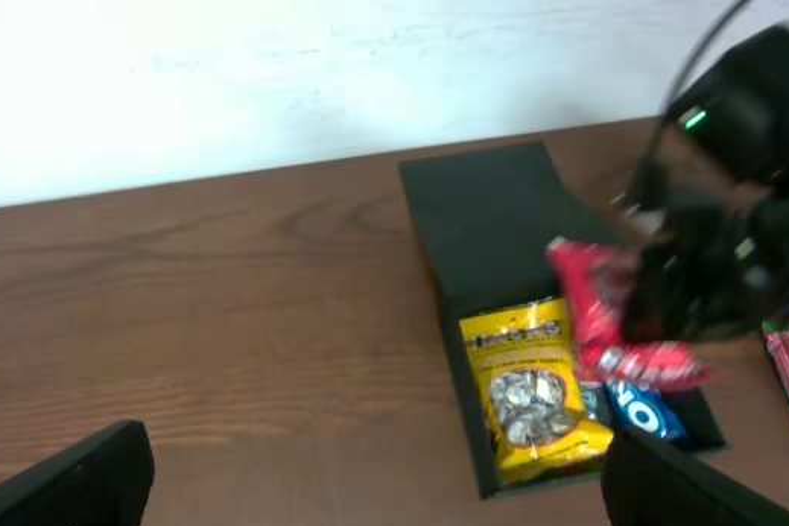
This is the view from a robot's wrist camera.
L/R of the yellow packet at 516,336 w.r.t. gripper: right
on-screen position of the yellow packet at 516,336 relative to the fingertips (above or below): above
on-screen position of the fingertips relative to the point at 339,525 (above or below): above
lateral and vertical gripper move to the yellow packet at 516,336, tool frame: right: 5.4 in, then down: 7.5 in
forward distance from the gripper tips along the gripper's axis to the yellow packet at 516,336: 12.9 in
